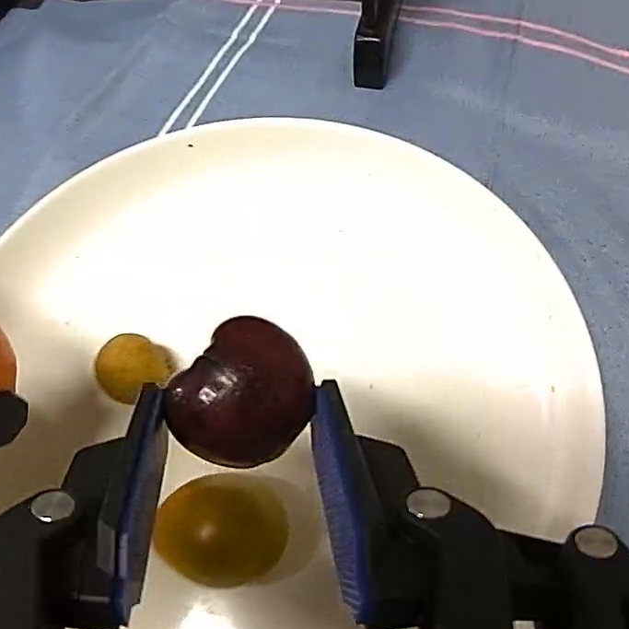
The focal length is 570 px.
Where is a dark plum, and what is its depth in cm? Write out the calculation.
Pixel: (239, 391)
Endpoints: (193, 454), (295, 340)
Size in pixels = √((295 - 193)² + (454 - 340)²) = 153 px
Actual size ≈ 3.1 cm
Distance from the camera = focal length × actual size / size in pixels = 570 × 3.1 / 153 = 11.5 cm
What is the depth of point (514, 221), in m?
0.192
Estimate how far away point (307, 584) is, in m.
0.164
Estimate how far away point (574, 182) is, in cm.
22.3
